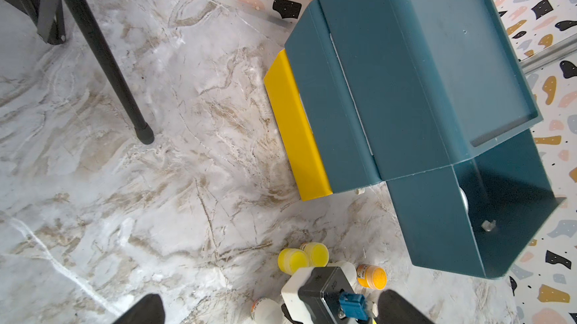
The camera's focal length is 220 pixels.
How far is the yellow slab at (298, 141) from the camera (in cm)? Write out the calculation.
Physical size ≈ 19.7 cm
Opposite edges: (273, 63), (317, 197)
Size in the image = sqrt((317 - 273)^2 + (197 - 63)^2) = 141 px
Depth = focal length * physical size / size in the image = 220 * 19.7 / 141 = 30.7 cm
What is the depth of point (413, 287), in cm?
42.3
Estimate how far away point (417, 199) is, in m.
0.201
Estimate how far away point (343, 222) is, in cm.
38.7
